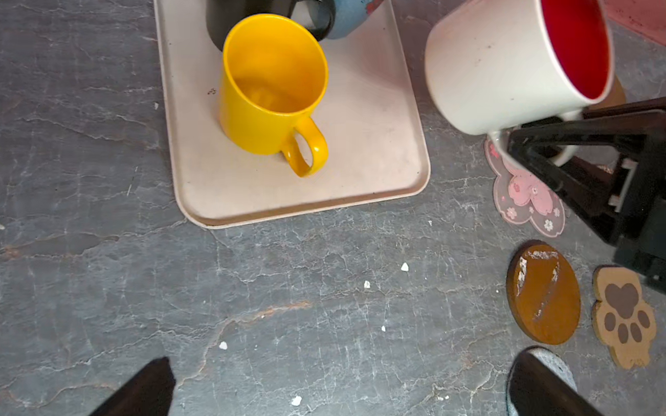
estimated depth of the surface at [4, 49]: 288 mm
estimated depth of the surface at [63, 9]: 308 mm
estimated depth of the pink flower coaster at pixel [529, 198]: 455 mm
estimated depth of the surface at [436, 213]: 404 mm
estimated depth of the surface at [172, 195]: 314 mm
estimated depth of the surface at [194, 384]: 297 mm
